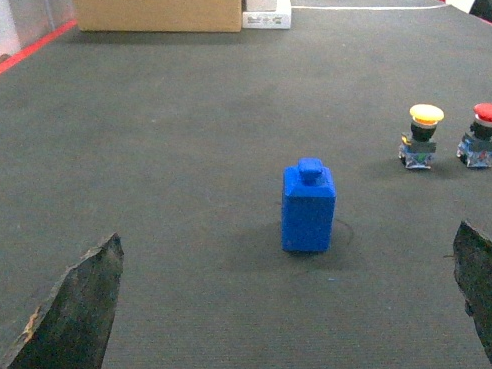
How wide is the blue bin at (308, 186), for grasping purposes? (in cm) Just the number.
4.7
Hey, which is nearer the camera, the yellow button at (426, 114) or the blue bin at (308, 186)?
blue bin
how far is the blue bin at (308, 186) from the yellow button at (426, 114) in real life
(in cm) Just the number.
21.2
